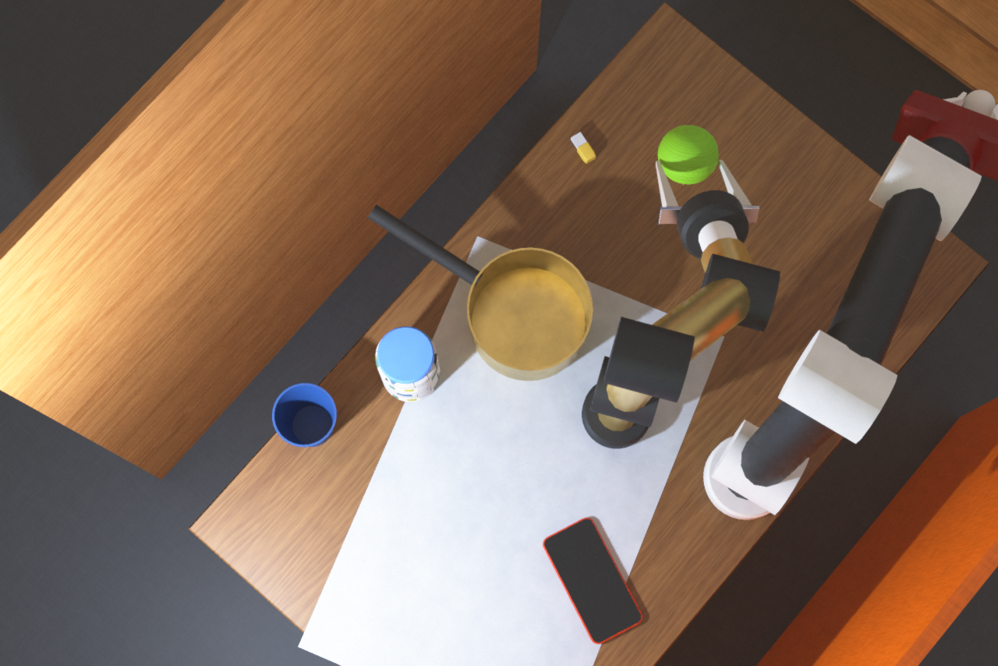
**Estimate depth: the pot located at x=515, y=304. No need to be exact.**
It's roughly 2.3 metres from the lens.

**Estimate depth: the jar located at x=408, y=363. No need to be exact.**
It's roughly 2.1 metres from the lens.

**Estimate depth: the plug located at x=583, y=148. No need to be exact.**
It's roughly 2.3 metres from the lens.

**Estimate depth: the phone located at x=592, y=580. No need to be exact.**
It's roughly 2.2 metres from the lens.

